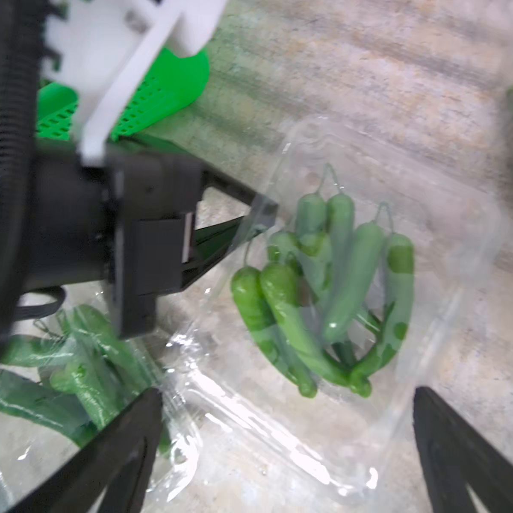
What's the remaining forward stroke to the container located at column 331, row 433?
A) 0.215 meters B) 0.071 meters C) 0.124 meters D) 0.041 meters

B

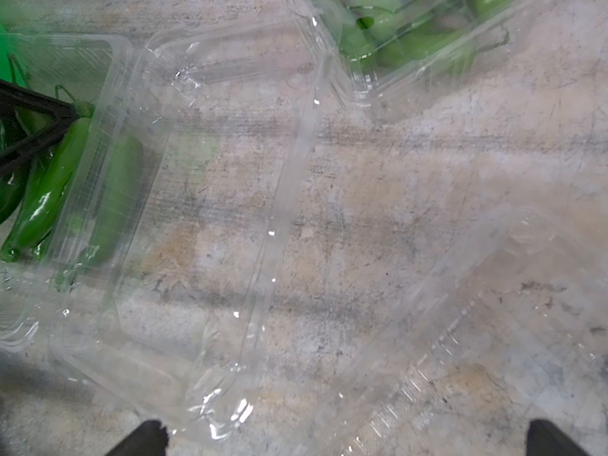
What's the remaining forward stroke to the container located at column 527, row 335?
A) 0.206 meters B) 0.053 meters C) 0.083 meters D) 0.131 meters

C

